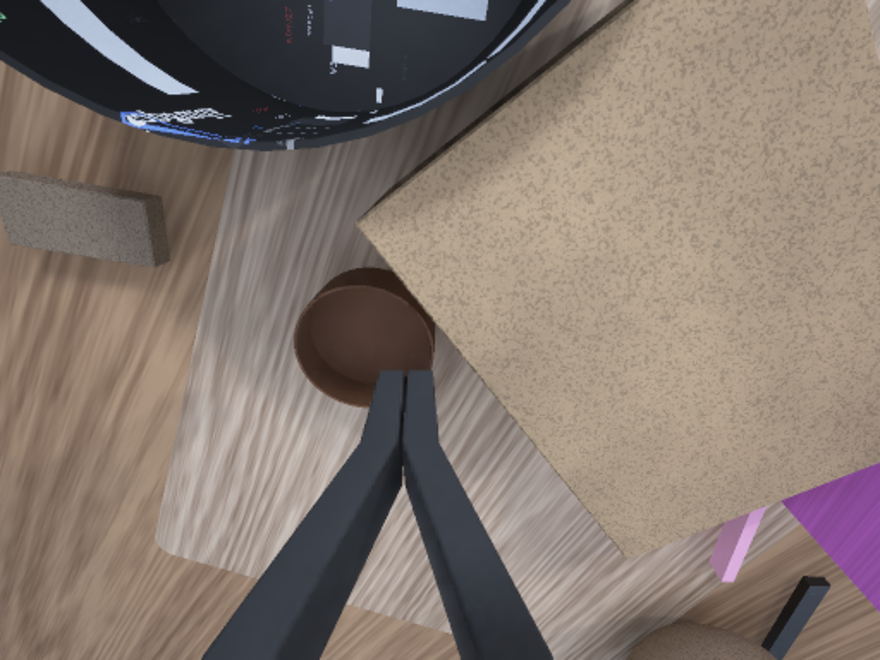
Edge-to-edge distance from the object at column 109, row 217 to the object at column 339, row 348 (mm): 70 mm
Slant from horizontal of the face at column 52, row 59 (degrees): 86°
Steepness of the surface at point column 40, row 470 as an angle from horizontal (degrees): 0°
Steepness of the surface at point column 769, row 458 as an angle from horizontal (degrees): 0°
